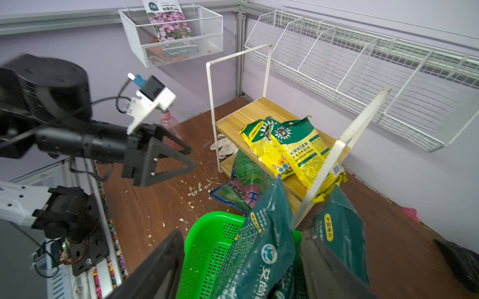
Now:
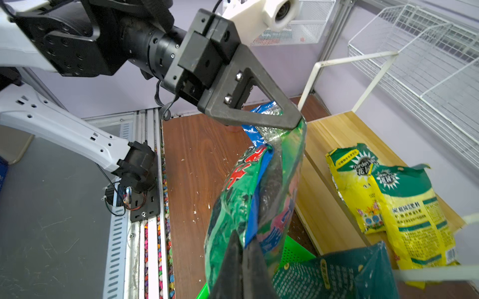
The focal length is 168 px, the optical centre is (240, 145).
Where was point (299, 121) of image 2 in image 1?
moved
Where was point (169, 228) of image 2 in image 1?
[123, 264]
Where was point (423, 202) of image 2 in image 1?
[309, 140]
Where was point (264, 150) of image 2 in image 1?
moved
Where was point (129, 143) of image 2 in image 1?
[50, 190]
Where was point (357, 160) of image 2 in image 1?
[264, 128]
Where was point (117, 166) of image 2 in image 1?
[34, 217]
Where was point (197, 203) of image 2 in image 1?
[150, 227]
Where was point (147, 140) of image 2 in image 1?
[81, 186]
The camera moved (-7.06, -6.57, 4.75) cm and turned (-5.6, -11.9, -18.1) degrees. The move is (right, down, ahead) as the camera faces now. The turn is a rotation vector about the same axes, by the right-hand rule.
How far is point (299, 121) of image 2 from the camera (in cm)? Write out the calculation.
Match in image 1: it moved, so can't triangulate
Depth by eye ≈ 14.2 cm
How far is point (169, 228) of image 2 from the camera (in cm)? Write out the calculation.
Match in image 1: (123, 264)
Lens distortion: small, but non-square pixels can throw off triangulation
Depth by eye ≈ 45.4 cm
